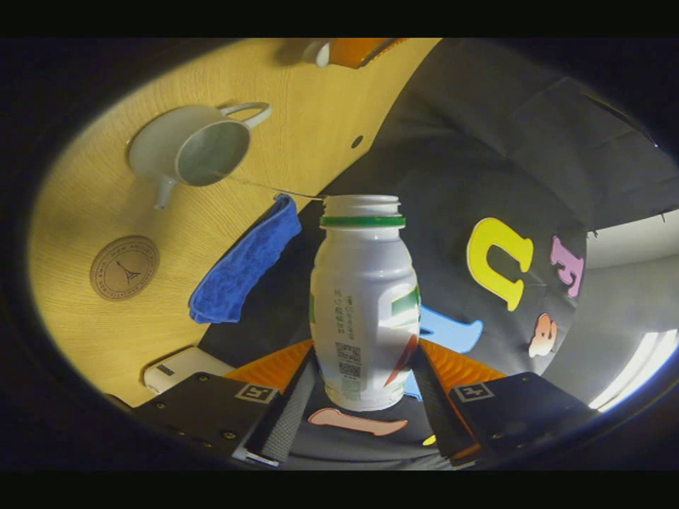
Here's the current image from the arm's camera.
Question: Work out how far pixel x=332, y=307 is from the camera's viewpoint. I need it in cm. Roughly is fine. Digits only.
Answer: 10

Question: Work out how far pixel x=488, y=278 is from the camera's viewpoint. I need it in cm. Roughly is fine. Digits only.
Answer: 53

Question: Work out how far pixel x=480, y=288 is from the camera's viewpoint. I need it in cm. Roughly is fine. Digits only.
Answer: 52

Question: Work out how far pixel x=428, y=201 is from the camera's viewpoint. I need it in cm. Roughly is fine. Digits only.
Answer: 64

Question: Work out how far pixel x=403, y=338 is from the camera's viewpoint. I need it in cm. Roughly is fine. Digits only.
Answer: 10

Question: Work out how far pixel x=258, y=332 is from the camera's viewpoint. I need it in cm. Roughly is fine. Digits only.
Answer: 43

